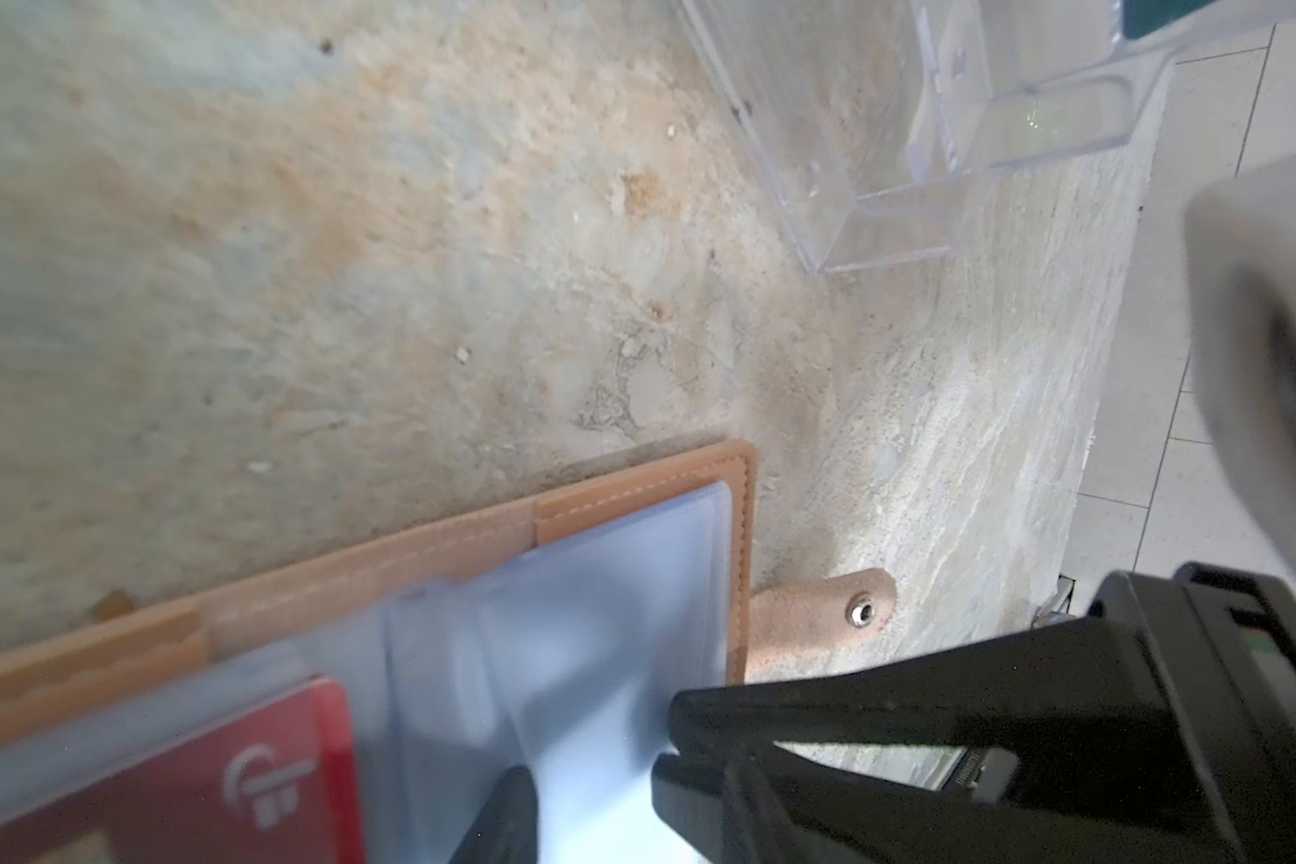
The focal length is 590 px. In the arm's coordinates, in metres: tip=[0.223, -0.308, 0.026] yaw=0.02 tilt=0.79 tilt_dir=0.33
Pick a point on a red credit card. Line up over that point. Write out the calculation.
Red credit card: pixel (206, 849)
Spot straight below the gripper: (560, 744)
Gap right in the image ≈ -0.051 m
Gap up in the image ≈ 0.019 m, ignoring height (the point only appears below the landing spot because of the viewpoint)
Image right, in the arm's axes = (cos(yaw), sin(yaw)) = (cos(0.02), sin(0.02)) = (1.000, 0.020)
Image up, in the arm's axes = (-sin(yaw), cos(yaw)) = (-0.020, 1.000)
Move = gap right * image right + gap up * image up = -0.051 * (1.000, 0.020) + 0.019 * (-0.020, 1.000) = (-0.051, 0.018) m
New position = tip + move = (0.223, -0.308) + (-0.051, 0.018) = (0.172, -0.290) m
Length of the move = sqrt((-0.051)^2 + 0.018^2) = 0.054 m
Already lined up (within 0.02 m)? 0.054 >= 0.02, so no
